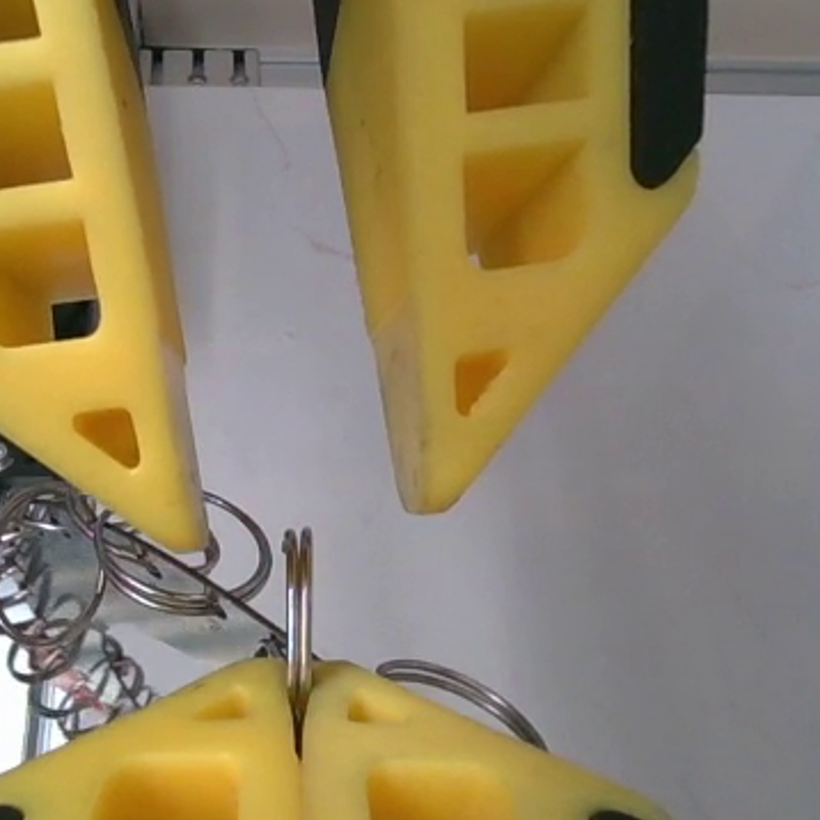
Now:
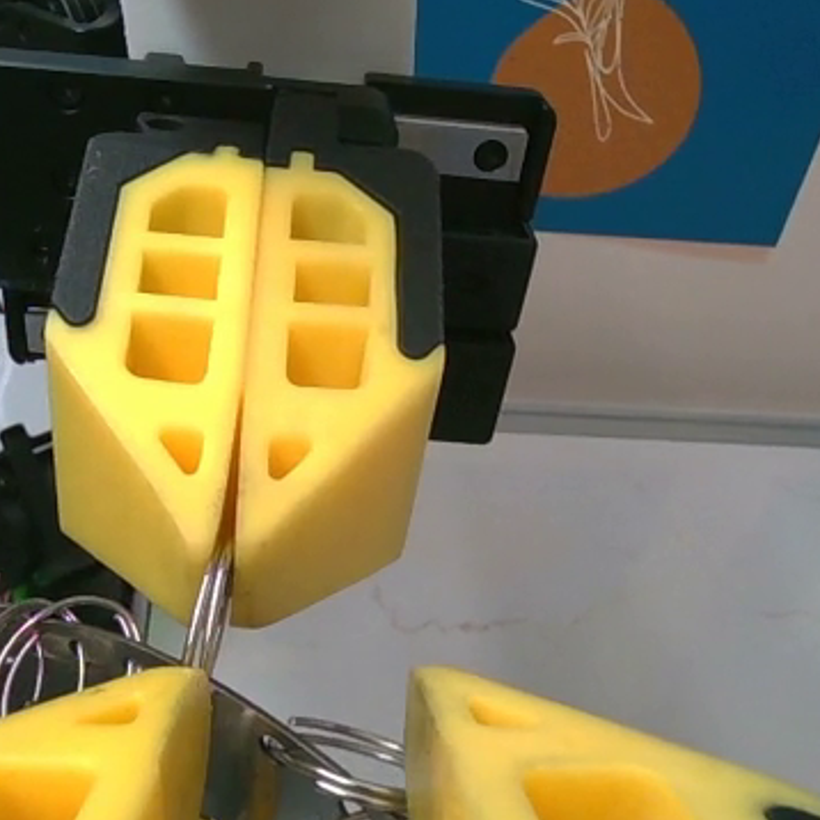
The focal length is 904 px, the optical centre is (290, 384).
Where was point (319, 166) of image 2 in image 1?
moved
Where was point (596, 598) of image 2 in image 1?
hidden
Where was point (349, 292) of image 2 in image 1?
moved
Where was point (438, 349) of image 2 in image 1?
moved
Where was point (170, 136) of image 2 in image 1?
moved
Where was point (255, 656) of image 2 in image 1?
[226, 348]
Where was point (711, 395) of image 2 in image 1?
[749, 39]
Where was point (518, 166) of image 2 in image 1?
moved
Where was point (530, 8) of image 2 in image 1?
out of view
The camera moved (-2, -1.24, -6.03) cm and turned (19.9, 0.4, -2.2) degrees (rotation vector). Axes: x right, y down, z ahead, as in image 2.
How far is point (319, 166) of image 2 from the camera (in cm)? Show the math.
In image 1: it moved, so can't triangulate
Depth ≈ 13.2 cm
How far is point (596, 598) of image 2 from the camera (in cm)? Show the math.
In image 1: hidden, so can't triangulate
Depth ≈ 58.4 cm
